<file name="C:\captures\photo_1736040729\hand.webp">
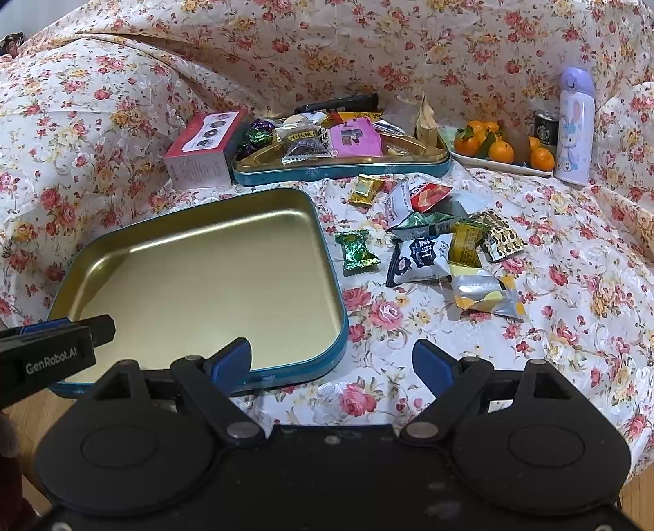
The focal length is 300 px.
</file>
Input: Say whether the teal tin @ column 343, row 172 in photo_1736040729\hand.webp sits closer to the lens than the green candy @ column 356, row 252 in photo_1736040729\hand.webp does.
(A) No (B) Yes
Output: A
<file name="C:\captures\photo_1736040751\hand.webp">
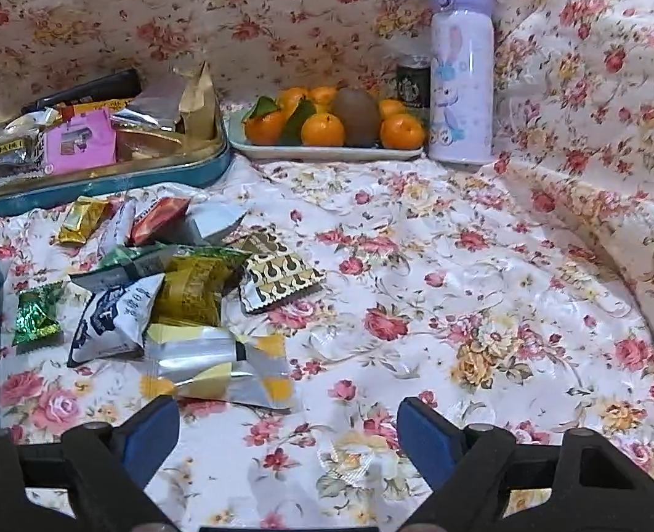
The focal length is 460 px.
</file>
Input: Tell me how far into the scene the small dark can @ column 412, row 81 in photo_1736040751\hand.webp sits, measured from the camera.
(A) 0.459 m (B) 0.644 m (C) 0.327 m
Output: A
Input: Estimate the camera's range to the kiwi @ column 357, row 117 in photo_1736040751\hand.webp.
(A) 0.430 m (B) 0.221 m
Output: A
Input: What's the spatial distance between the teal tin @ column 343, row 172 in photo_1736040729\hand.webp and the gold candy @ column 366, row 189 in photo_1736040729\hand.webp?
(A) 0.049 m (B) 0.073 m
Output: A
